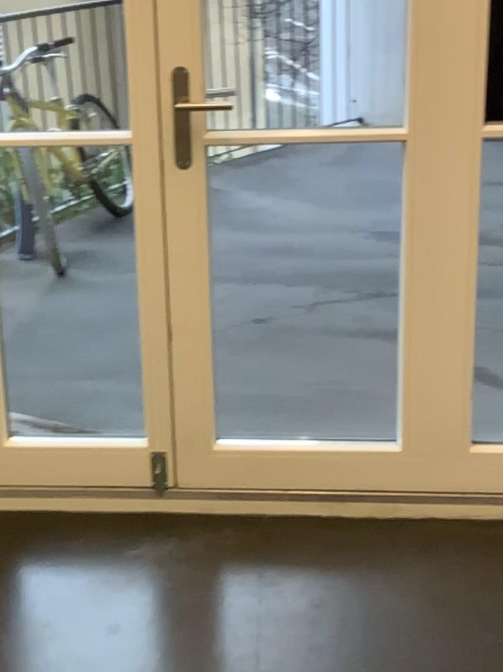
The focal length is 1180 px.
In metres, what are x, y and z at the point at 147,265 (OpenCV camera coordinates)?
(-0.24, -0.16, 2.75)

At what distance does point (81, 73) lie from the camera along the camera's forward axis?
4440 mm

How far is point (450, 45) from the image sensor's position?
2.57m

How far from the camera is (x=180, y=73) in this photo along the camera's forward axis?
2601 mm

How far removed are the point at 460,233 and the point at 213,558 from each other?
3.12 ft

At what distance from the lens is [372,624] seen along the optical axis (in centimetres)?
251

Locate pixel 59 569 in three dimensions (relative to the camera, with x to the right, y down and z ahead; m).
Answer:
(-0.45, 0.54, 2.73)

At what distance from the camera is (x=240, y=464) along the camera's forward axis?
291cm

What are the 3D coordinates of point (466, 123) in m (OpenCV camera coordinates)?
(0.48, -0.48, 2.64)

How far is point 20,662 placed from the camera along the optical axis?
237cm

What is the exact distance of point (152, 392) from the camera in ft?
9.40

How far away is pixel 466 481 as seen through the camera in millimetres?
2903

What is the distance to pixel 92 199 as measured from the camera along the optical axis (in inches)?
183
